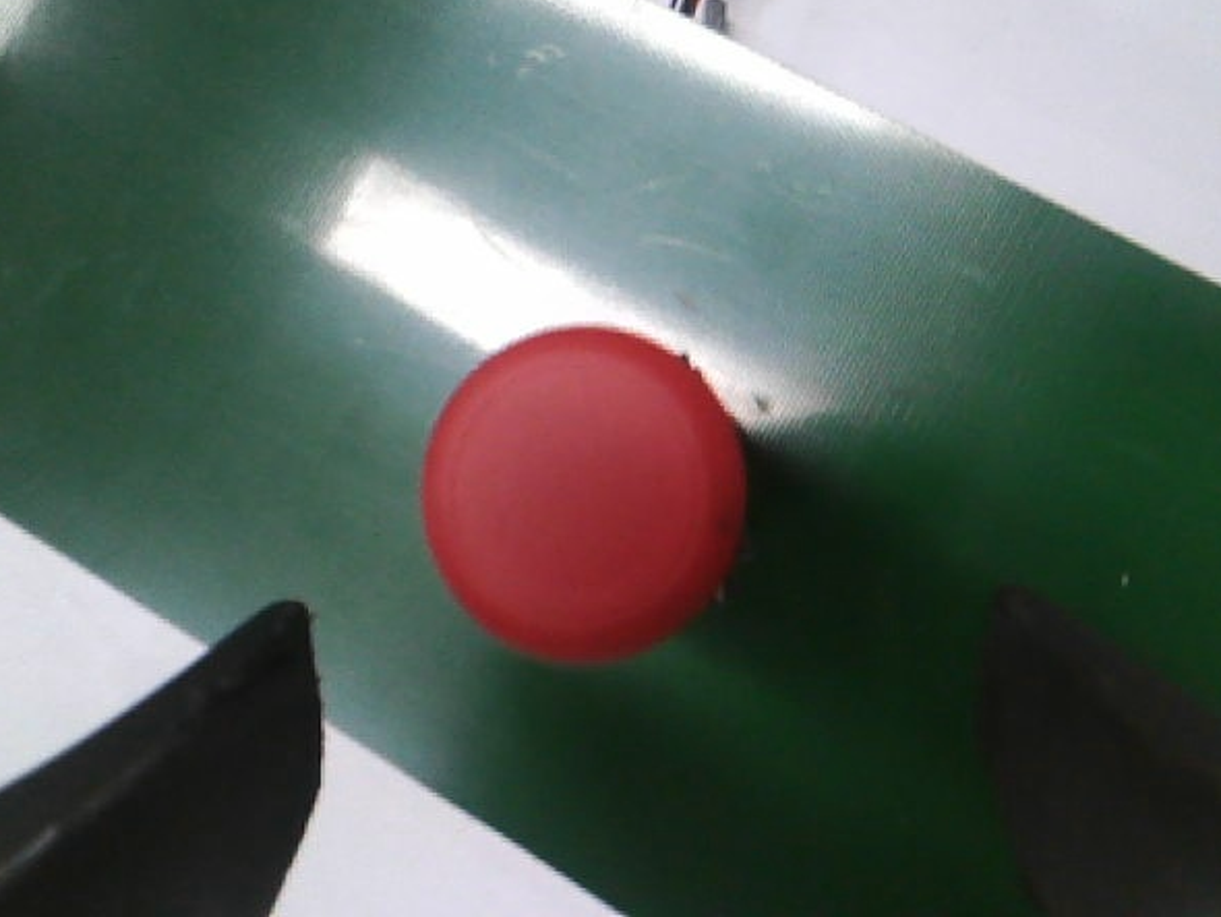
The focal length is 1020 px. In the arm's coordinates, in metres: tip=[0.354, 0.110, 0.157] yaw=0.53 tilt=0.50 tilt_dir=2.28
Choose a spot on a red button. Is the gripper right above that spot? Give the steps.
Red button: pixel (584, 472)
Where the gripper would land: (707, 622)
Gap right in the image ≈ -0.009 m
Gap up in the image ≈ 0.023 m
Image right, in the arm's axes = (cos(yaw), sin(yaw)) = (cos(0.53), sin(0.53)) = (0.863, 0.506)
Image up, in the arm's axes = (-sin(yaw), cos(yaw)) = (-0.506, 0.863)
Move = gap right · image right + gap up · image up = -0.009 · (0.863, 0.506) + 0.023 · (-0.506, 0.863) = (-0.019, 0.015) m
New position = tip + move = (0.354, 0.110) + (-0.019, 0.015) = (0.335, 0.125) m
Length of the move = √((-0.019)² + 0.015²) = 0.024 m
Lined up (within 0.02 m)? 0.024 ≥ 0.02, so no
